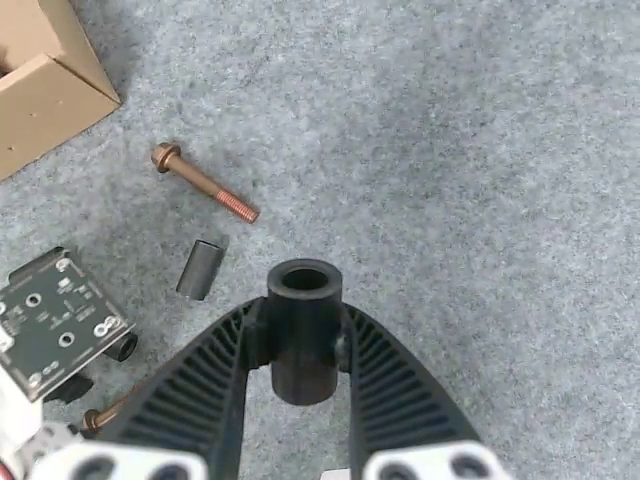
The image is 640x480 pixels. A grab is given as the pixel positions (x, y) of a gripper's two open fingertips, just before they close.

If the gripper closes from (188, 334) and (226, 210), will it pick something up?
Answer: Yes

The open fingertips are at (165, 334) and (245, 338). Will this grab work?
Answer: No

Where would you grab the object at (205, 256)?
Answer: [[175, 258], [232, 282]]

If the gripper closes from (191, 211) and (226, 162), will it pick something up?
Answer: Yes

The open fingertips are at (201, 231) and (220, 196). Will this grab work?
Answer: No

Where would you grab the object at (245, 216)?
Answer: [[186, 213], [226, 155]]

